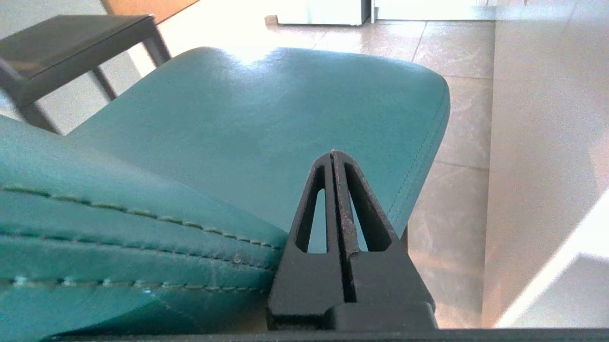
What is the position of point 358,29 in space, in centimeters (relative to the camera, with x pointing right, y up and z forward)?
(35.0, 97.9, 207.4)

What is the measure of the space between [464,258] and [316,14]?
193.6cm

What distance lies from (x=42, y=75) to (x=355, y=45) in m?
1.64

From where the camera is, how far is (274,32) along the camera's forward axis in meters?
2.28

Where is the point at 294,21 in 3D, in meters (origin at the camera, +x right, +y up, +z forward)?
(-0.096, 1.152, 2.317)

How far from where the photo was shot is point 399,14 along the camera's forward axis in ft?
6.36

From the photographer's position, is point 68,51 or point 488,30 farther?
point 488,30

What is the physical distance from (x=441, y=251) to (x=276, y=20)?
2205 millimetres

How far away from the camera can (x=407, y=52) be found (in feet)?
5.63

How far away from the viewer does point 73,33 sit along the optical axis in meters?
0.72

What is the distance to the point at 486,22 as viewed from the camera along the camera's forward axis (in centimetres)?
174.0

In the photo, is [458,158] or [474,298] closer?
[474,298]

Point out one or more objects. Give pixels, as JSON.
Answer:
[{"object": "seat", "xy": [266, 118]}]

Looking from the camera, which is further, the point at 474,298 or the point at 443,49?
the point at 443,49

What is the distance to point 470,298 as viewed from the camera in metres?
0.74

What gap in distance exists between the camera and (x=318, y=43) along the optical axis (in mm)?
2004

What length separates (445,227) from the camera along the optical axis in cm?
89.1

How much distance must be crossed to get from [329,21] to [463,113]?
4.275 feet
